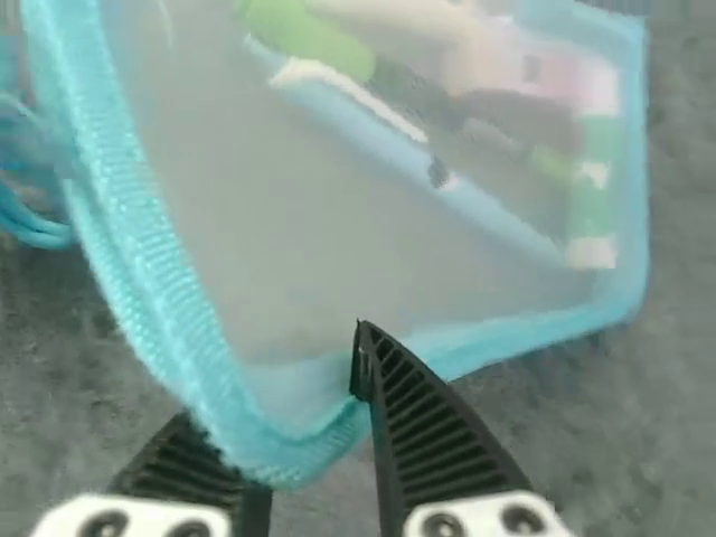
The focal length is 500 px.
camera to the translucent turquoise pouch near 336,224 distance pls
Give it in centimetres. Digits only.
16.4
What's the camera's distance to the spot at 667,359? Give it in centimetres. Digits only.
22.2
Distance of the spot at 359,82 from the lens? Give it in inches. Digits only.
6.8
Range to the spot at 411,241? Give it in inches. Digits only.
6.6
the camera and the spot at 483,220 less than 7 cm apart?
Nope.
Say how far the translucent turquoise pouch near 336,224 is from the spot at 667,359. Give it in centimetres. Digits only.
16.2
